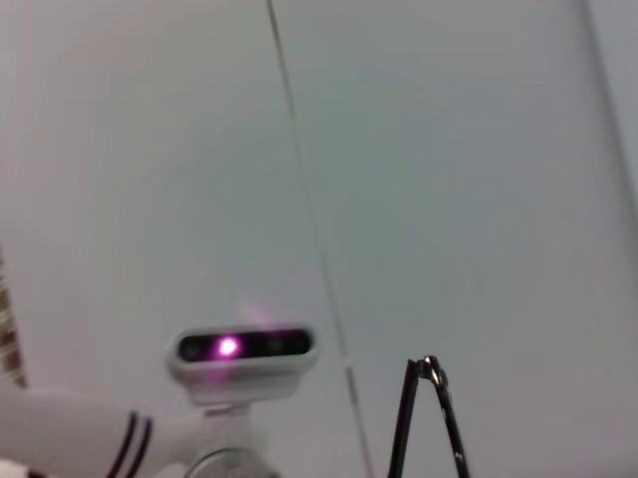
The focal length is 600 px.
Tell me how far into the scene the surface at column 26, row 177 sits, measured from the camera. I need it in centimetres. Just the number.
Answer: 76.9
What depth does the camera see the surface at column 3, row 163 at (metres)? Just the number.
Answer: 0.770
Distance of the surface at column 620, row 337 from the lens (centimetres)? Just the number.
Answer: 77.5
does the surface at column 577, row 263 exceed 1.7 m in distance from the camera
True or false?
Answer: False.
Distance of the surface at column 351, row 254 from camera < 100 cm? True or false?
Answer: True.
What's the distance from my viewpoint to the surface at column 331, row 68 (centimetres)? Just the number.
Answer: 78.1
